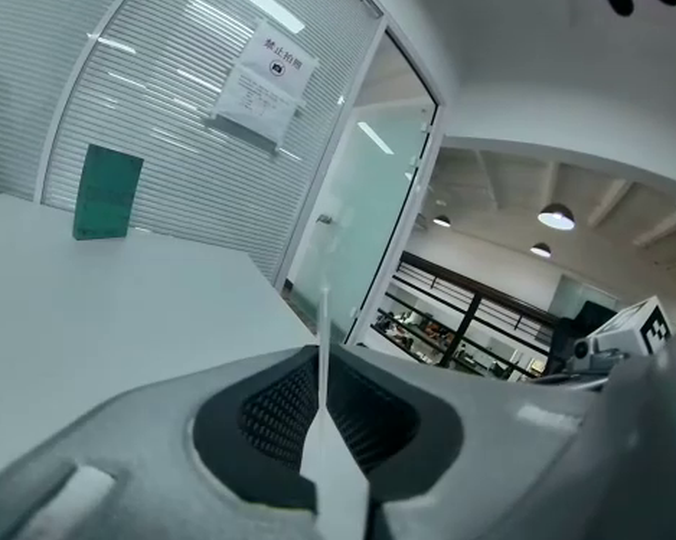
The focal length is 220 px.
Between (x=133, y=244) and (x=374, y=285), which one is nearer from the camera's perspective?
(x=133, y=244)

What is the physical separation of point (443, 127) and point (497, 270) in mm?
4519

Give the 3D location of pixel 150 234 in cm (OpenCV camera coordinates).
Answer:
(-67.0, -11.0, 62.1)

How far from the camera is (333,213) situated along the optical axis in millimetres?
2220

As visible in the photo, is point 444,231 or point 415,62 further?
point 444,231

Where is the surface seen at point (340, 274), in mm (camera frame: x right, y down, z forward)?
(28, 44, 2125)

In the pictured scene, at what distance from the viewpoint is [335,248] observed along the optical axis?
2184 millimetres

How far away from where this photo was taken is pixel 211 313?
0.420 meters

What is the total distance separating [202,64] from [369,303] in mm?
1939

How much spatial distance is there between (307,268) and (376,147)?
4.850 feet

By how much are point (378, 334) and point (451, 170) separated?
4.252 metres

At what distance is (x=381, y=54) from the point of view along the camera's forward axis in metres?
1.122

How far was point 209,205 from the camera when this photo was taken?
2.542 ft

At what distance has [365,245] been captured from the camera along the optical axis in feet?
6.432

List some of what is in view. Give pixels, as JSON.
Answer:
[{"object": "card", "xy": [322, 370]}, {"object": "green book", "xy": [104, 193]}]

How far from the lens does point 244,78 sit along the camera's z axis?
0.614m

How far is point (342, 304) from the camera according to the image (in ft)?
6.871

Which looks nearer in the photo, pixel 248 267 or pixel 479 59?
pixel 248 267
